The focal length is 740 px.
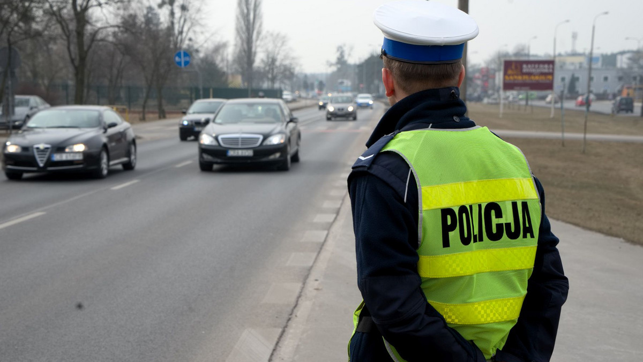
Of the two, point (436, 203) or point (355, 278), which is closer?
point (436, 203)

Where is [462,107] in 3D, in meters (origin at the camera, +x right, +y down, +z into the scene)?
(0.40, -0.21, 2.09)

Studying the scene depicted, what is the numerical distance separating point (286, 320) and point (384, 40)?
3.53 meters

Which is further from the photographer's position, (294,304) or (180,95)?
(180,95)

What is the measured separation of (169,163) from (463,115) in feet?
54.3

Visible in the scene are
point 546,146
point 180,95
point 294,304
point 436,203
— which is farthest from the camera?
point 180,95

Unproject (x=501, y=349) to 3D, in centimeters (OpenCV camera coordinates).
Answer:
(51, 47, 207)

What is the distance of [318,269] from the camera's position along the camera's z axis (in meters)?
6.82

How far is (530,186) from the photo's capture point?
2.11 meters

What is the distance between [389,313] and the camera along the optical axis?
1.83 metres

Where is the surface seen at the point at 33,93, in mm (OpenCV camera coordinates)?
(-16794, -5109, 43062)

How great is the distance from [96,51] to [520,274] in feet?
164

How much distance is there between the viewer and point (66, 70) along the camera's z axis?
57594 millimetres

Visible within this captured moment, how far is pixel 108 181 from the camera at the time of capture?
46.5 feet

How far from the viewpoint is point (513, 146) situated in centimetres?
218

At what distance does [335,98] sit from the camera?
47.1 meters

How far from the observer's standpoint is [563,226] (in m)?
8.88

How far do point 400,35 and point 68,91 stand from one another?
53.0 meters

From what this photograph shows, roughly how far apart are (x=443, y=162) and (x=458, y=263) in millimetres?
267

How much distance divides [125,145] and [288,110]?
13.5ft

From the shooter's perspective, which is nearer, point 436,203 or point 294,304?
point 436,203

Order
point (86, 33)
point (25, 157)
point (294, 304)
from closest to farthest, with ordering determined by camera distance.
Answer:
point (294, 304)
point (25, 157)
point (86, 33)

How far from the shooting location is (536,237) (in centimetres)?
209
